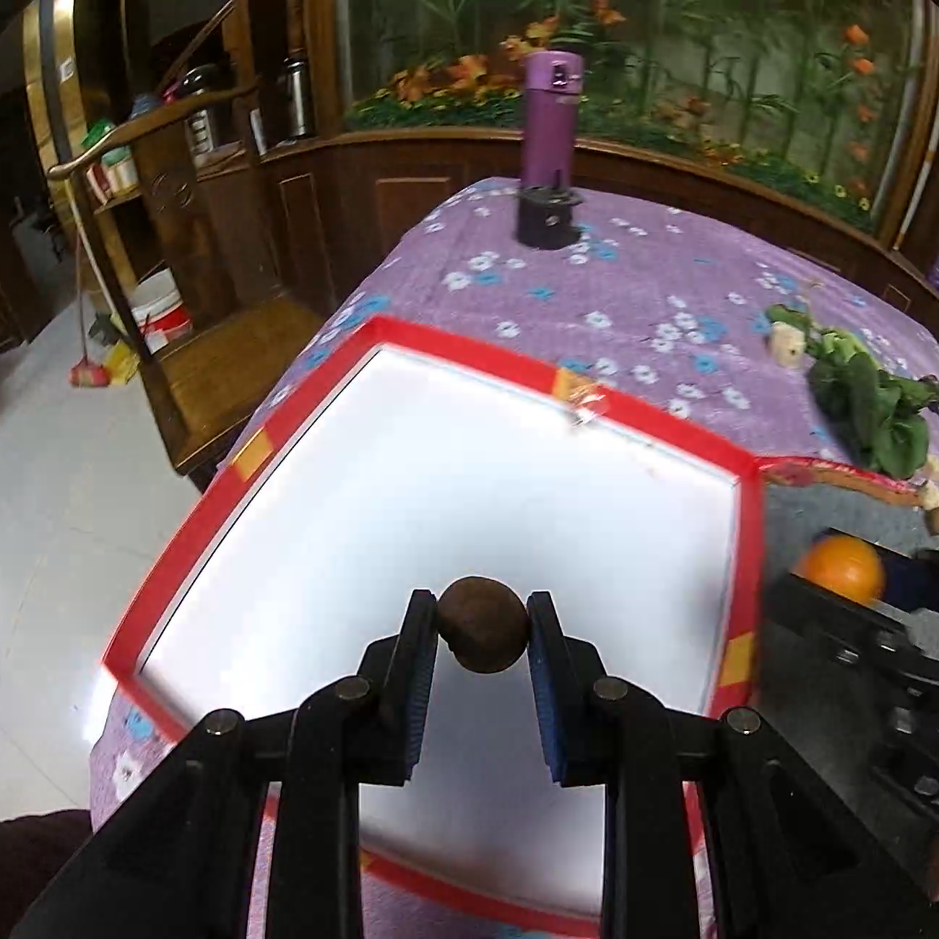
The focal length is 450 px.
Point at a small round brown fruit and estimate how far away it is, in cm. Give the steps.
Location: (485, 623)
Opposite edges: (448, 646), (520, 598)
Size in the image = sqrt((520 - 448)**2 + (646 - 598)**2) = 87 px
Actual size ~ 2.3 cm
Depth = focal length * actual size / size in the image = 450 * 2.3 / 87 = 11.9 cm
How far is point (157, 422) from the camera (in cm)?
62.5
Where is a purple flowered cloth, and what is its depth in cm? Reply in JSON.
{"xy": [631, 290], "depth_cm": 37.8}
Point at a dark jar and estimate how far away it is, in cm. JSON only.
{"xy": [548, 217], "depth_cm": 38.8}
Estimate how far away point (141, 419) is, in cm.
129.8
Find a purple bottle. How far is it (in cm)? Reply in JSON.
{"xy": [552, 116], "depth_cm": 35.4}
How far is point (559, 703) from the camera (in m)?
0.08
